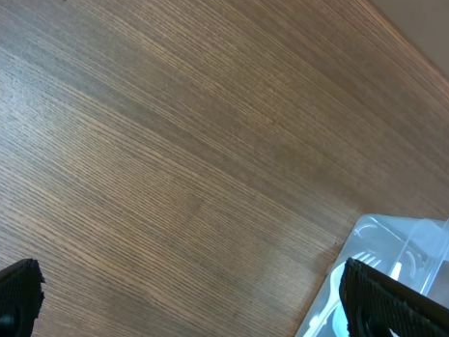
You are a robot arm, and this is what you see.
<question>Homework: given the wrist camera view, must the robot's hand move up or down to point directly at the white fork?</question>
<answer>Down in the wrist-cam view.</answer>
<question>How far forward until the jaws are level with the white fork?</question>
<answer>About 14.4 cm along the axis.</answer>
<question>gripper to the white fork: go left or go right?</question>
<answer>Right, I think.</answer>
